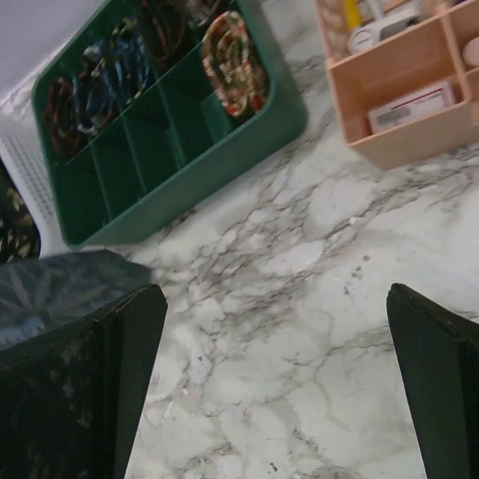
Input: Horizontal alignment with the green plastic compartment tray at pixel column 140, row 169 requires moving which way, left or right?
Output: left
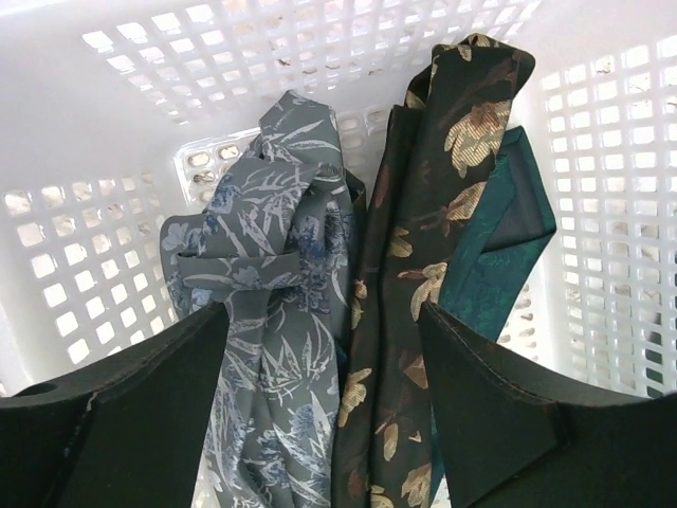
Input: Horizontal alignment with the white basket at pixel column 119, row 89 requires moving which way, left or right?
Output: left
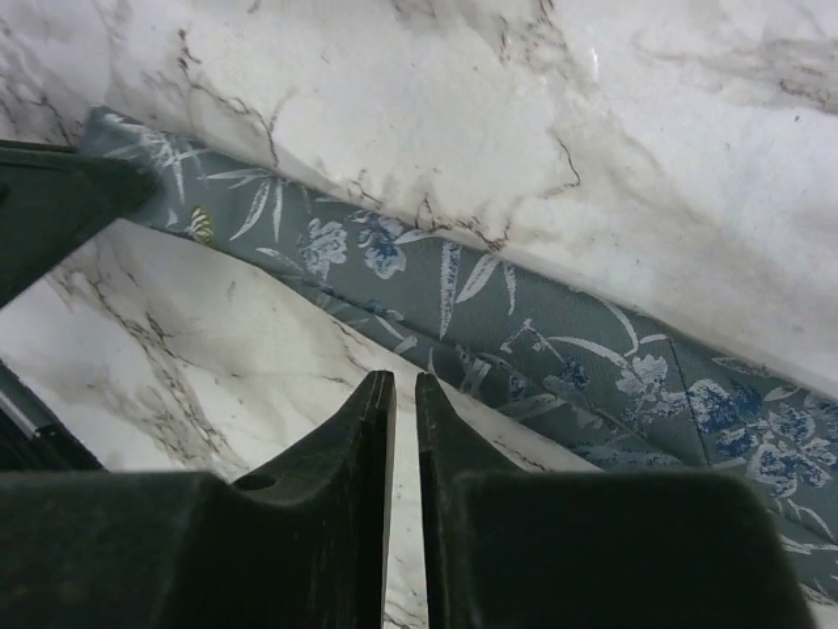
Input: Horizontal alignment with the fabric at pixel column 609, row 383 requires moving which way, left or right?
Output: right
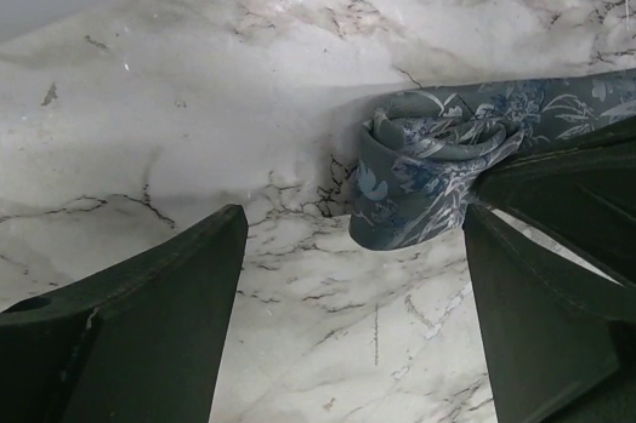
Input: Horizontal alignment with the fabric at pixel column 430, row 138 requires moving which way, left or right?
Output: right
